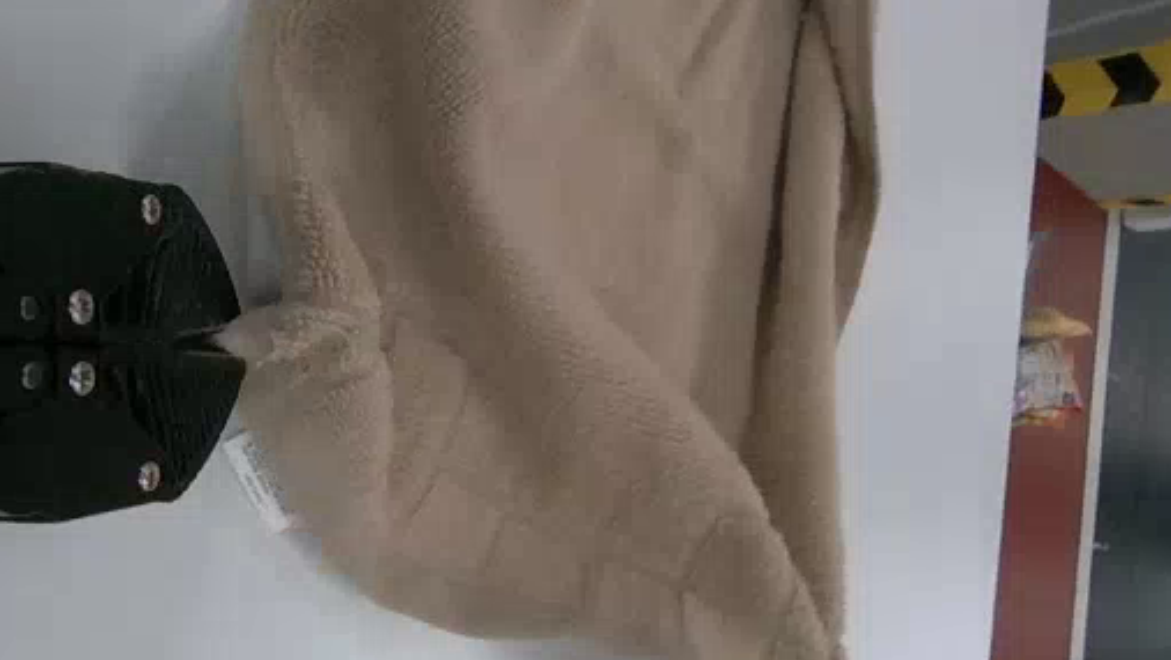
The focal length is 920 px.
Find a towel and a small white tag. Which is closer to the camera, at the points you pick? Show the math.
Towel: at (558, 52), depth ~ 26.3 cm
Small white tag: at (244, 452), depth ~ 22.0 cm
Depths: 22.0 < 26.3
Closer to the camera: small white tag
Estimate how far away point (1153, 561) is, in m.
3.017
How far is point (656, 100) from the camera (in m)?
0.295
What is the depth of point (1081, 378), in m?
2.612
